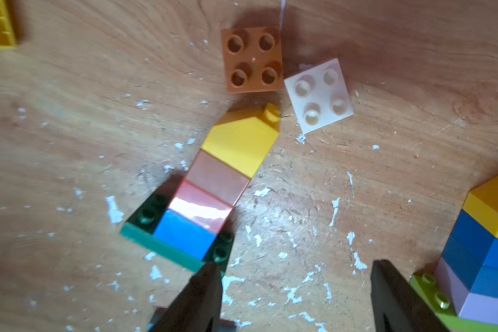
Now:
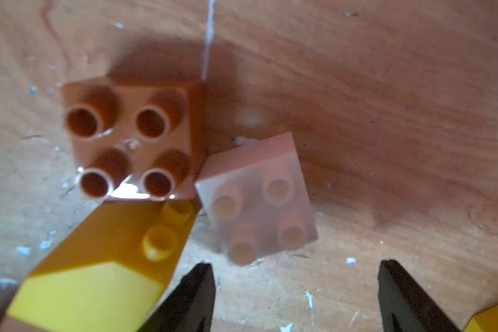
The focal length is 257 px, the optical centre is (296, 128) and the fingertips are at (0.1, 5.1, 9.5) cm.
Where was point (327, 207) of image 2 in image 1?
[356, 108]
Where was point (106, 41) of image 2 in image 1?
[229, 13]
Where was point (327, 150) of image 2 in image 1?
[354, 69]
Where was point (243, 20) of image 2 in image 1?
out of view
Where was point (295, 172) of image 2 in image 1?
[337, 70]
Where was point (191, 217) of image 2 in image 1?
[283, 103]
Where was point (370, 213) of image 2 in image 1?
[385, 111]
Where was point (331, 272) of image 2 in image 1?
[363, 156]
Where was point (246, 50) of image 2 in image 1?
[303, 10]
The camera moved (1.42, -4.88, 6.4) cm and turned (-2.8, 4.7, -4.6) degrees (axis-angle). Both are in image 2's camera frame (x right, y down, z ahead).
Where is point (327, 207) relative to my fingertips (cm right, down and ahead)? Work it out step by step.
Match in image 1: (356, 108)
Lens distortion: small
Without the rotation = (356, 108) rotated by (2.8, -4.7, 4.6) degrees = (336, 100)
Parallax in y = 100 − 207 = -107 px
Pixels from centre = 100 − 128 = -28 px
Depth = (focal length × move down − pixels from centre × move ahead) ÷ parallax = (257 × (-4.88) − (-28) × 6.4) ÷ (-107) = (-1254.16 − (-179.2)) ÷ (-107) = -1074.96 ÷ (-107) = 10.0 cm
Right of the camera ≈ 1.2 cm
Down from the camera ≈ 2.9 cm
Offset = (right, down, depth) − fingertips = (1.2, 2.9, 10.0) − (0.1, 5.1, 9.5) = (1.1, -2.2, 0.5) cm
Is that point where the fingertips would close? maybe
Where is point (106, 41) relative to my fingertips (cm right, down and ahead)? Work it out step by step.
Match in image 1: (229, 13)
Lens distortion: small
Without the rotation = (229, 13) rotated by (2.8, -4.7, 4.6) degrees = (215, -12)
Parallax in x = 215 − 106 = 109 px
Pixels from centre = 215 − 296 = -81 px
Depth = (focal length × move right − pixels from centre × move ahead) ÷ parallax = (257 × 1.42 − (-81) × 6.4) ÷ 109 = (364.94 − (-518.4)) ÷ 109 = 883.34 ÷ 109 = 8.1 cm
Right of the camera = (x − centre x) × depth ÷ focal length = (106 − 296) × 8.1 ÷ 257 = -6.0 cm
Down from the camera = (y − centre y) × depth ÷ focal length = (41 − 128) × 8.1 ÷ 257 = -2.7 cm
Offset = (right, down, depth) − fingertips = (-6.0, -2.7, 8.1) − (0.1, 5.1, 9.5) = (-6.1, -7.8, -1.4) cm
Is that point where the fingertips would close? no
